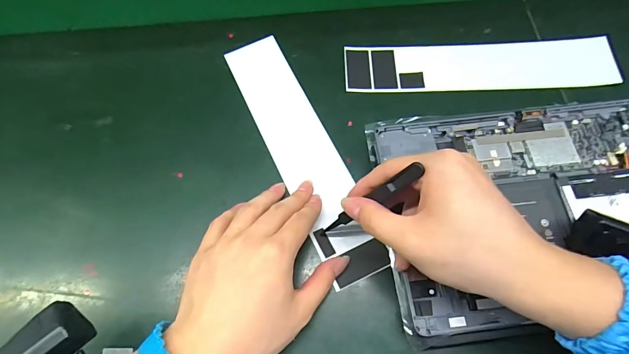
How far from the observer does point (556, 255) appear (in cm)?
19.8

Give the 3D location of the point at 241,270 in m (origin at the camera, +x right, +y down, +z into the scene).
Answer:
(-0.047, 0.061, 0.227)

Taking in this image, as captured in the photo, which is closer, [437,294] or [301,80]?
[437,294]

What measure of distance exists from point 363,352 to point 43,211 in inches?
11.73

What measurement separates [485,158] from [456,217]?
0.122 m

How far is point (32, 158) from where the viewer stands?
332 millimetres

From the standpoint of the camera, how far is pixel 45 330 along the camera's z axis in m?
0.212

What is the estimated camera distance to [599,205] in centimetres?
27.2

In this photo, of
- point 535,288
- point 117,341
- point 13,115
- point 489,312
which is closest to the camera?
point 535,288

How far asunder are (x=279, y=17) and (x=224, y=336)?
1.056 feet

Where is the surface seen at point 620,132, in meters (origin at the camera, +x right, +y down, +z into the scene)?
(0.259, -0.038, 0.295)

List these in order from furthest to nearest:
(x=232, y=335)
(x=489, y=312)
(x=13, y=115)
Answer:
1. (x=13, y=115)
2. (x=489, y=312)
3. (x=232, y=335)

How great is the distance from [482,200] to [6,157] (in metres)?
0.411

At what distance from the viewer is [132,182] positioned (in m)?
0.324

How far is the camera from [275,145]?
330 millimetres

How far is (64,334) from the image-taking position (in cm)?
21.1

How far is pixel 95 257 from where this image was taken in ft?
0.964

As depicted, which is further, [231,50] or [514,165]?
[231,50]

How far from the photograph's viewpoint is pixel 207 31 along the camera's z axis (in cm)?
38.6

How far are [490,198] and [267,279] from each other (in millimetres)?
144

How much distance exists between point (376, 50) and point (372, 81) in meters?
0.040

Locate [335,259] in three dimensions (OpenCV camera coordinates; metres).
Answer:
(0.017, 0.066, 0.276)
